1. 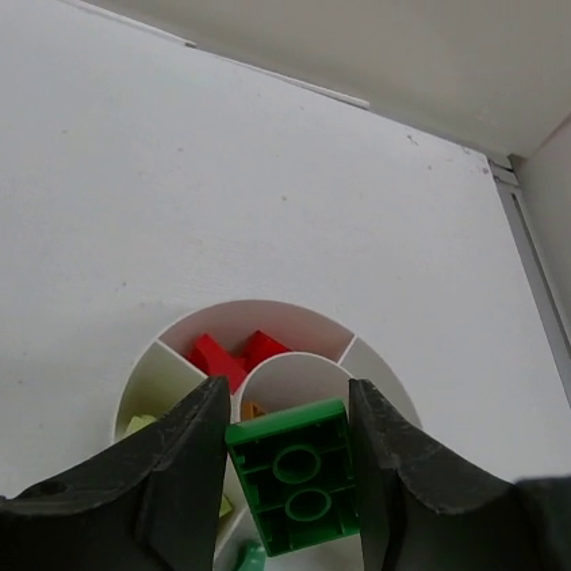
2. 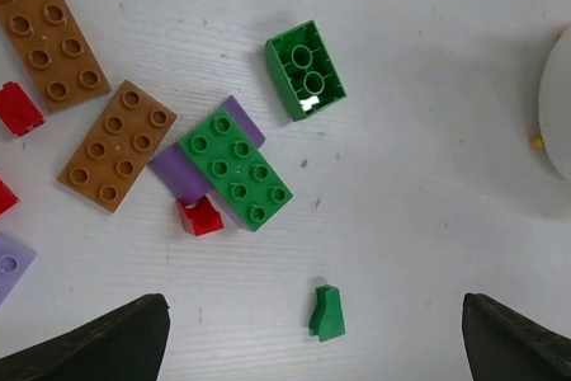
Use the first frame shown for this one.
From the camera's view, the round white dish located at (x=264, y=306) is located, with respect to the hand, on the left.
